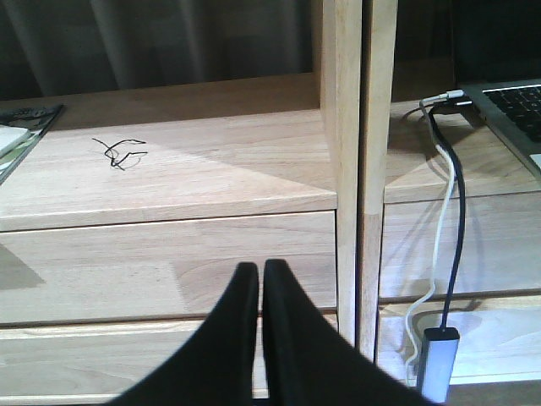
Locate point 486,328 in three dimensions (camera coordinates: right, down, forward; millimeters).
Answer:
(254, 160, 475)

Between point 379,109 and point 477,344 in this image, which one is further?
point 477,344

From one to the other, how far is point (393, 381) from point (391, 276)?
0.396m

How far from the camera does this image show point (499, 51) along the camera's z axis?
1.608 feet

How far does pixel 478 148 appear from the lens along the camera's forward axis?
1.339 feet

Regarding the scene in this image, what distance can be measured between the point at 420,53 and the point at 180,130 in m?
0.396

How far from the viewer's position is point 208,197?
0.385m

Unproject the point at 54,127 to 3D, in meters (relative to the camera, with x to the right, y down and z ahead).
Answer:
(-0.273, -0.078, 0.557)

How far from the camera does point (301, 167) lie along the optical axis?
16.09 inches

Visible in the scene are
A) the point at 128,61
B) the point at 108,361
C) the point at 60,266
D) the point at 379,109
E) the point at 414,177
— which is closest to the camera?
the point at 379,109

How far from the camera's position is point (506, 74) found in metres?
0.496

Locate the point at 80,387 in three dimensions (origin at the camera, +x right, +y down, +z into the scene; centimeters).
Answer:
(-24.0, 26.9, 56.4)

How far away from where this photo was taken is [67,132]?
1.768 feet

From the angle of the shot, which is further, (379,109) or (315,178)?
(315,178)

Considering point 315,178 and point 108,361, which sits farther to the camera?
point 108,361

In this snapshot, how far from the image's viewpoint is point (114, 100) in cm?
62.0

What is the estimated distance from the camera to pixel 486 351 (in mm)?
499

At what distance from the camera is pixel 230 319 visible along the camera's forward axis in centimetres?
8.5

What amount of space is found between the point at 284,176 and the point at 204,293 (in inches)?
6.16

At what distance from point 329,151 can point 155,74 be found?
0.409 metres

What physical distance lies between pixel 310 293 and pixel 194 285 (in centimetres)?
12.3

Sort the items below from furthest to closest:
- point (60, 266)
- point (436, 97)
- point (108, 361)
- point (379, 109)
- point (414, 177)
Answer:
point (108, 361)
point (436, 97)
point (60, 266)
point (414, 177)
point (379, 109)

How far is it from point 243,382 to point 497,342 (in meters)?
0.530
